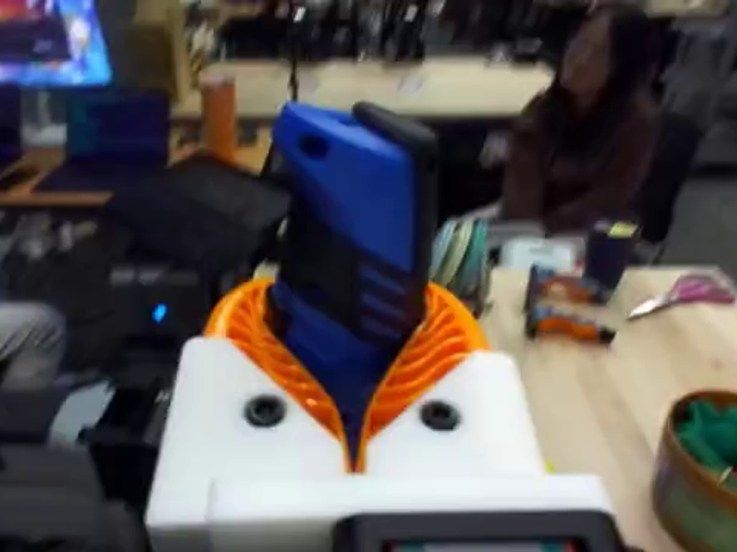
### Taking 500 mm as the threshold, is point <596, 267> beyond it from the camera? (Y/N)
Y

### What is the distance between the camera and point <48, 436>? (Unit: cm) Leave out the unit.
34.9

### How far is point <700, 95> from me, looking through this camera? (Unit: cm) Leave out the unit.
313.3

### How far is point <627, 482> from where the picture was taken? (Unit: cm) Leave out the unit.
60.7

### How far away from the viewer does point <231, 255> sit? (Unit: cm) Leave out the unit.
100.9

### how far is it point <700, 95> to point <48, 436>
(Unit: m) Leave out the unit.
3.604

